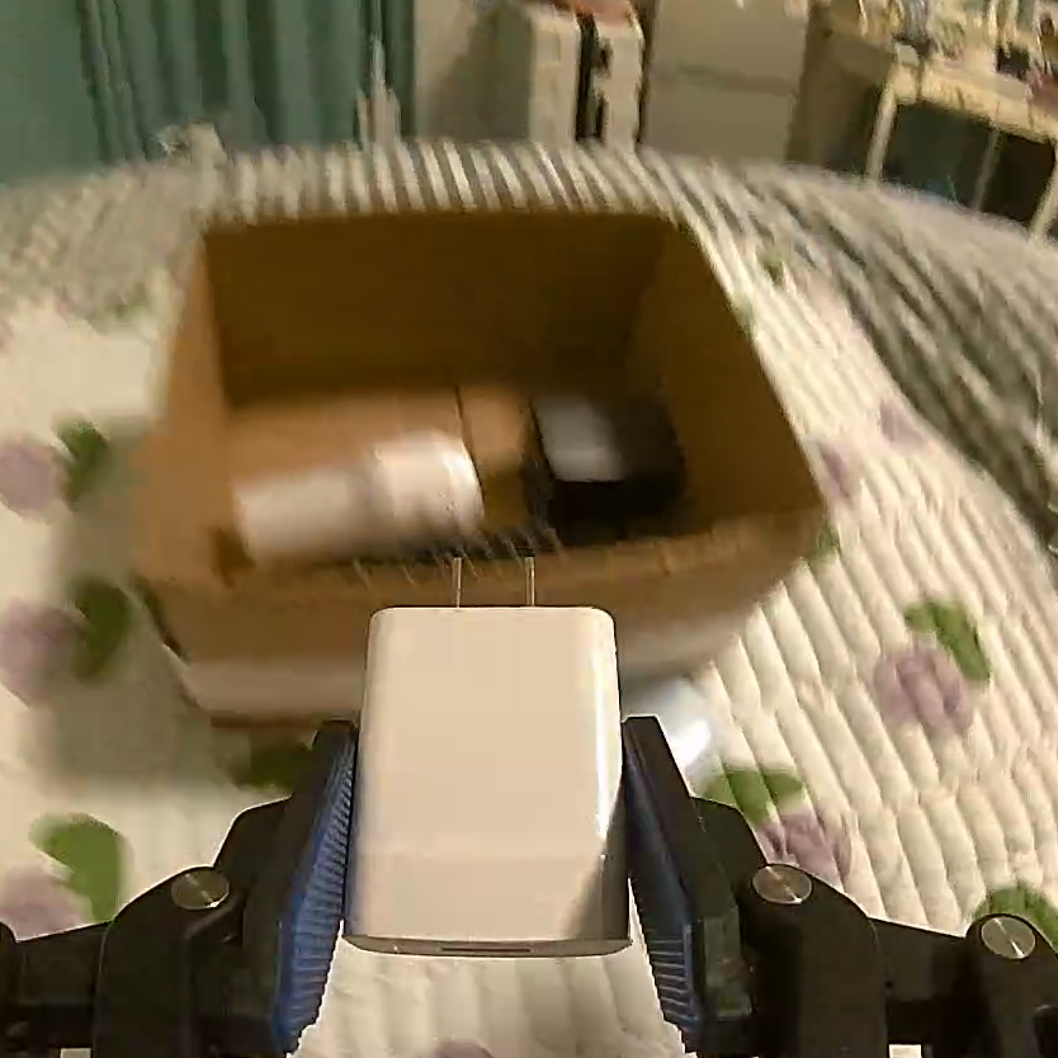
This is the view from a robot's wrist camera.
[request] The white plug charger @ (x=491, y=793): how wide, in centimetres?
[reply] 3.7 cm
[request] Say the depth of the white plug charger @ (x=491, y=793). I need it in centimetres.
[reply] 10.3 cm
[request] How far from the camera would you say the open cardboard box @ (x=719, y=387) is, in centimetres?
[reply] 31.0 cm
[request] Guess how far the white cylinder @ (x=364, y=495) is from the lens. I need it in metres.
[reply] 0.310 m
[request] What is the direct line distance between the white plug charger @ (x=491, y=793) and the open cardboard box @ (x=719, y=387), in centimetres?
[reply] 24.9 cm
